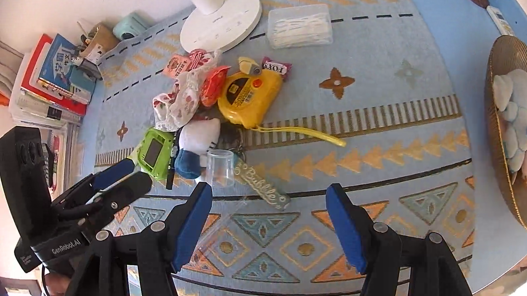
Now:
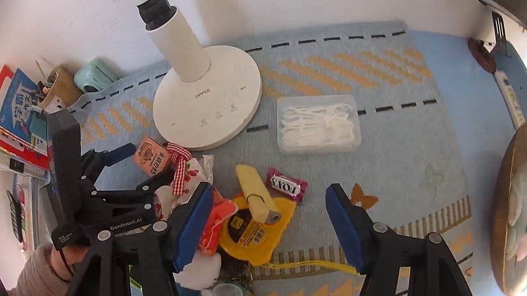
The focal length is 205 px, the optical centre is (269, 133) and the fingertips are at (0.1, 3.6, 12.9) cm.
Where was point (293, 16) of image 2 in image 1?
out of view
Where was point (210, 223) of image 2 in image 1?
[210, 76]
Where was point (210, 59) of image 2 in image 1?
out of view
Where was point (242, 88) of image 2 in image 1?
[246, 11]
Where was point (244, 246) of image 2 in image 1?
[237, 106]
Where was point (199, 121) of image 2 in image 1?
[214, 36]
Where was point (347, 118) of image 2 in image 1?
[321, 19]
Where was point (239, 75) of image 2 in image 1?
[244, 4]
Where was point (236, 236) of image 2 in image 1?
[231, 99]
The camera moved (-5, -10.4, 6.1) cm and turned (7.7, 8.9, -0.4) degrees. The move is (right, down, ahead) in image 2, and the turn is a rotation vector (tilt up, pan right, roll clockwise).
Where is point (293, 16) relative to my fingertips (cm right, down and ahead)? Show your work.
Match in image 1: out of view, so can't triangulate
Estimated depth ≈ 26.3 cm
Right of the camera ≈ 3.5 cm
Down from the camera ≈ -17.0 cm
From the fingertips = (right, down, depth) - fingertips = (3.5, -17.0, 26.3) - (0.1, 3.6, 12.9) = (3.4, -20.6, 13.4) cm
Between the fingers? no
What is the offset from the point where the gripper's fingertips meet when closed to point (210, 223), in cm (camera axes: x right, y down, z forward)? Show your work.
Match in image 1: (210, 76)
Lens distortion: too large to triangulate
Estimated depth ≈ 14.3 cm
Right of the camera ≈ -4.6 cm
Down from the camera ≈ 7.0 cm
From the fingertips = (right, down, depth) - fingertips = (-4.6, 7.0, 14.3) - (0.1, 3.6, 12.9) = (-4.7, 3.4, 1.4) cm
Between the fingers? no
